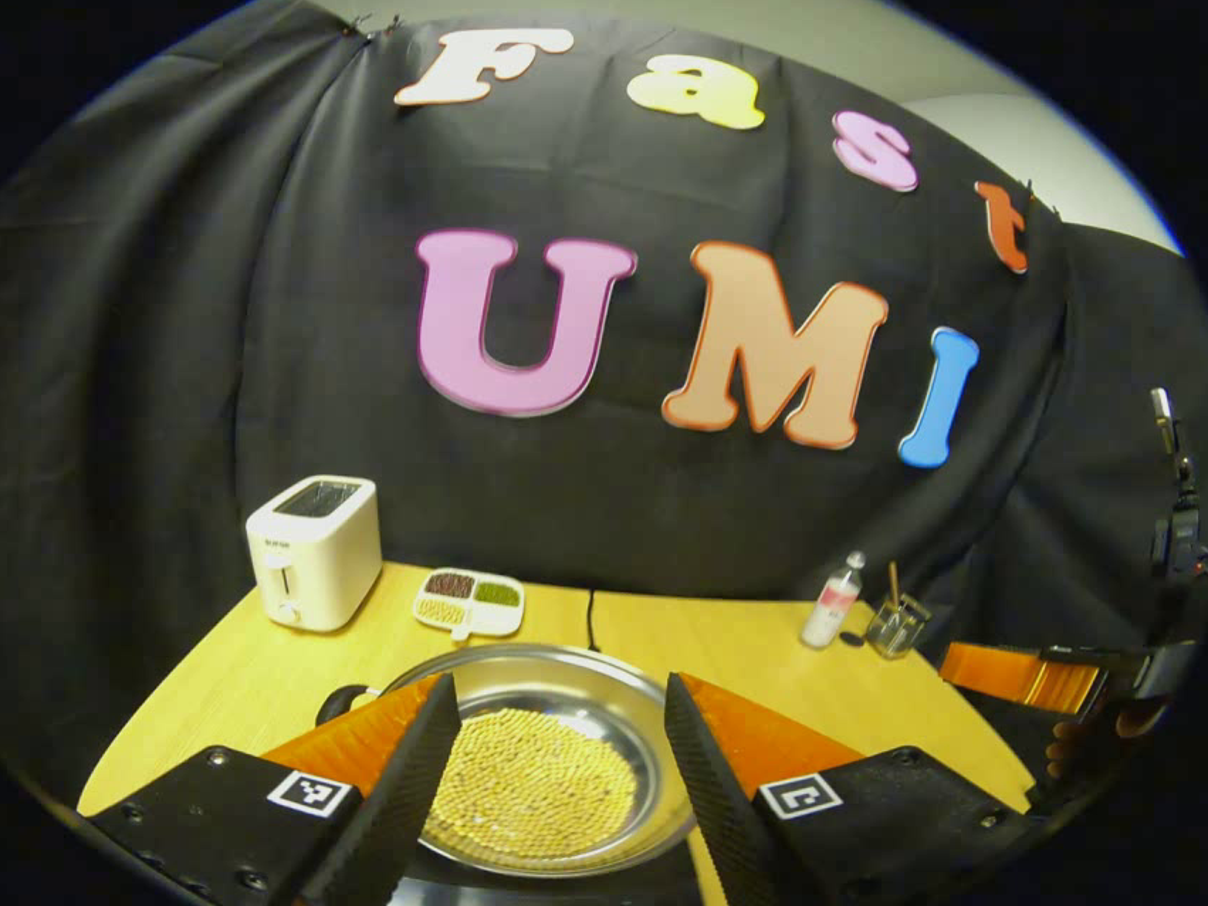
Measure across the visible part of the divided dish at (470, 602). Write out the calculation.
True size ≈ 15.4 cm
Edge pixels: (415, 599), (521, 614)
Apparent size = sqrt((521 - 415)^2 + (614 - 599)^2) = 107 px
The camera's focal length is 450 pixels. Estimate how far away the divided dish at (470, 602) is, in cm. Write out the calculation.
Depth = focal length * true size / apparent size = 450 * 15.4 / 107 = 64.8 cm
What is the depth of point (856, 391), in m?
0.598
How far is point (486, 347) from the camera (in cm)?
59.8
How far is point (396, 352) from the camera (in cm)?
59.9
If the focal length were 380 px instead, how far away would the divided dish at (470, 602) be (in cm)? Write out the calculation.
Depth = focal length * true size / apparent size = 380 * 15.4 / 107 = 54.7 cm
